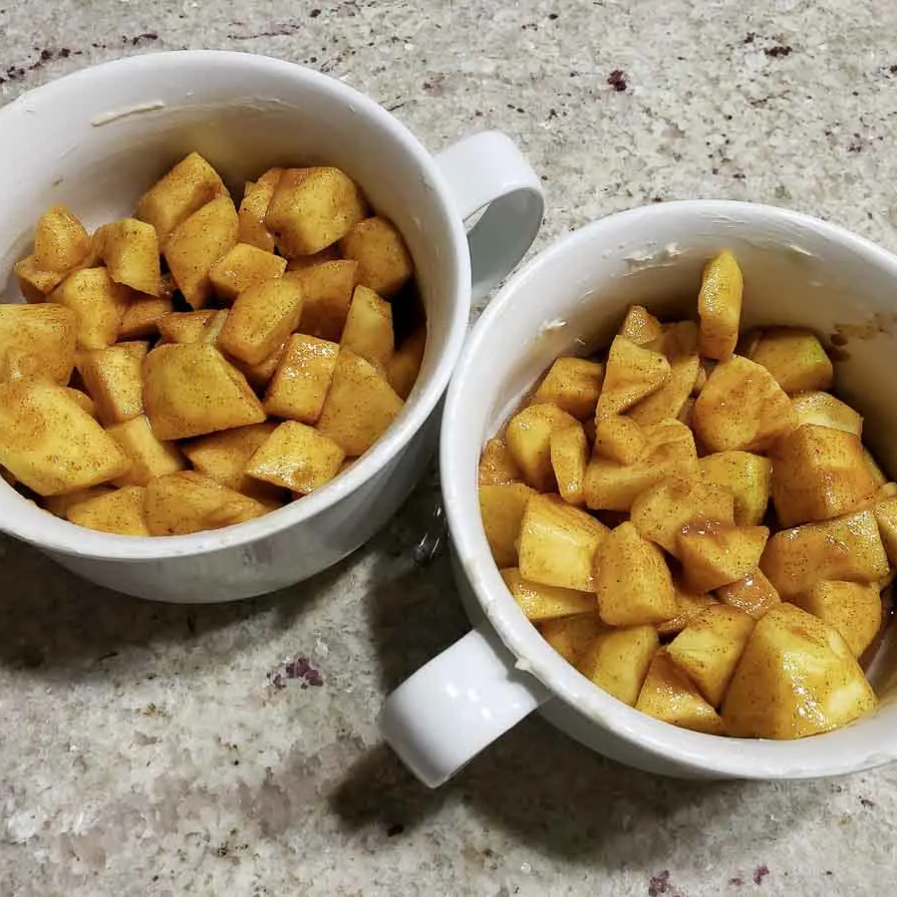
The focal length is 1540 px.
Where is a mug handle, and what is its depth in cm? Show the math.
Pixel: (456, 707)
Edge pixels: (396, 752), (511, 665)
Size in the image = √((511 − 396)² + (752 − 665)²) = 144 px
Physical size ≈ 2.5 cm
Distance = focal length × physical size ÷ size in the image = 1540 × 2.5 ÷ 144 = 26.7 cm
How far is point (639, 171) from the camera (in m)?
0.40
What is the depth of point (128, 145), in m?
0.34
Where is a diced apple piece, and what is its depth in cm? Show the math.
Pixel: (795, 680)
Edge pixels: (724, 700), (858, 664)
Size in the image = √((858 − 724)² + (700 − 664)²) = 139 px
Physical size ≈ 2.6 cm
Distance = focal length × physical size ÷ size in the image = 1540 × 2.6 ÷ 139 = 28.8 cm
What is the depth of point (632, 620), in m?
0.29
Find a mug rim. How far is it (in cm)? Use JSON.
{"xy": [206, 538], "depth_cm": 28.0}
